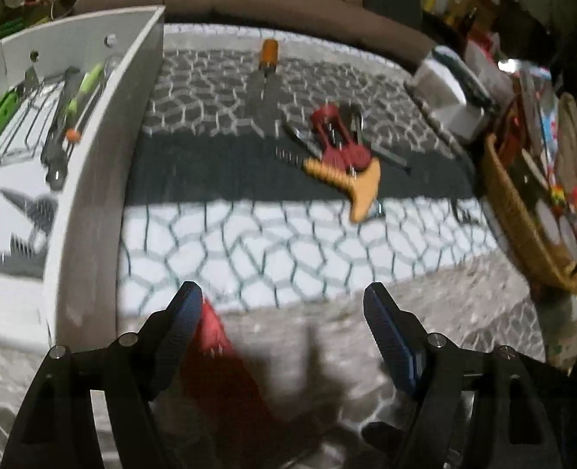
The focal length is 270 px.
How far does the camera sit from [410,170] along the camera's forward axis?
1.111 ft

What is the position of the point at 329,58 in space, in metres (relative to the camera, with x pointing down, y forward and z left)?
(-0.364, 0.466, -0.087)

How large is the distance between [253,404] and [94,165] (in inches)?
7.45

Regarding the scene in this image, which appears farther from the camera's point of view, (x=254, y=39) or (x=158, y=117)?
(x=254, y=39)

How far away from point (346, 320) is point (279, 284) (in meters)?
0.065

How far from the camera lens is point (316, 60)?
17.45 inches

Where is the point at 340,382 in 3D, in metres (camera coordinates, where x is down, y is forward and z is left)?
(0.118, 0.187, -0.042)

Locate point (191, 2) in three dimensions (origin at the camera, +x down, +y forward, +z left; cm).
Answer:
(-85.3, 66.1, 36.0)

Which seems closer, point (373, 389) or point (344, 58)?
point (373, 389)

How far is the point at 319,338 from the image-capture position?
20.1 centimetres

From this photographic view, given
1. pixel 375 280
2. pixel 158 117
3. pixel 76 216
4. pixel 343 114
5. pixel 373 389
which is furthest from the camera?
pixel 343 114

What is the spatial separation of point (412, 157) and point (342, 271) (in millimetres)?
237

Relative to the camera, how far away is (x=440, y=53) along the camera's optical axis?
0.437 m

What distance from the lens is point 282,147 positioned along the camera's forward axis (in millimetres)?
292

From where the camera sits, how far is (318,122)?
0.299 metres

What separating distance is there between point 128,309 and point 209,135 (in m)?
0.200

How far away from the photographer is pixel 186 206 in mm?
225

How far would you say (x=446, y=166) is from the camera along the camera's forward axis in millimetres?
378

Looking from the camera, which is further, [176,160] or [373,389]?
[176,160]

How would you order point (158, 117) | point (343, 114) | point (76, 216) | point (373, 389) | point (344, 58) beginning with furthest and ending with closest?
point (344, 58) > point (343, 114) > point (158, 117) > point (373, 389) > point (76, 216)

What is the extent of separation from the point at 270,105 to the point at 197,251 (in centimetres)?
22.7

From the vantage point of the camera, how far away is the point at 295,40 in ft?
1.558

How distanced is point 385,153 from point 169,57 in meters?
0.375
